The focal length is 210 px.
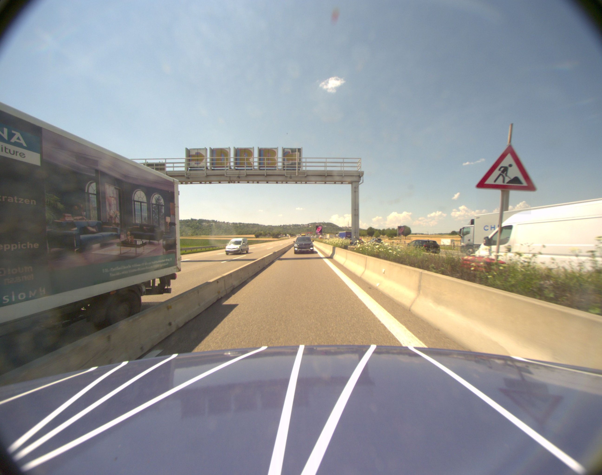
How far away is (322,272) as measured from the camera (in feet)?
33.1

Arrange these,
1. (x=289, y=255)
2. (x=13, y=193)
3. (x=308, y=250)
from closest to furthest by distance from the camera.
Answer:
(x=13, y=193) < (x=289, y=255) < (x=308, y=250)

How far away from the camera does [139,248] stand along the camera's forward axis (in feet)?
12.9

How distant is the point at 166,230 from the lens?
4.73 meters

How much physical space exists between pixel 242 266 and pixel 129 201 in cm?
985

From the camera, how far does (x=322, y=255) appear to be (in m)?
19.3

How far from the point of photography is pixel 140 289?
3.94 meters

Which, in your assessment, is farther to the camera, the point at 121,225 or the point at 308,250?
the point at 308,250

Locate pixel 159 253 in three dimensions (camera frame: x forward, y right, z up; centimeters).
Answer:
(449, -303, -29)

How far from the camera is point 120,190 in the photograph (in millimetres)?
3566

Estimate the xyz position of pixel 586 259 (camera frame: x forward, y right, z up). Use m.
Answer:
(5.30, 7.11, -0.50)

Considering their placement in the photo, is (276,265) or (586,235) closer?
(586,235)

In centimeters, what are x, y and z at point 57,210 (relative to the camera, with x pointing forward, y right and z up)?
(264, -305, 37)

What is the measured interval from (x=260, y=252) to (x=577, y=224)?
74.4 feet

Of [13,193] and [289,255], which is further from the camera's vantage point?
[289,255]

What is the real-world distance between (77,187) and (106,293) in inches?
62.3

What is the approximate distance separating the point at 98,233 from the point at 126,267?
743 mm

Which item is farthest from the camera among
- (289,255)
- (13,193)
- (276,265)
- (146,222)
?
(289,255)

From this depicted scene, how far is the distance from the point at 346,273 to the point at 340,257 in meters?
3.21

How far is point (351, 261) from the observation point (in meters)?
9.90

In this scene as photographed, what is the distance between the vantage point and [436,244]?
18235 mm

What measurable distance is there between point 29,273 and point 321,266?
427 inches

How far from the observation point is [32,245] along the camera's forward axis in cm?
238
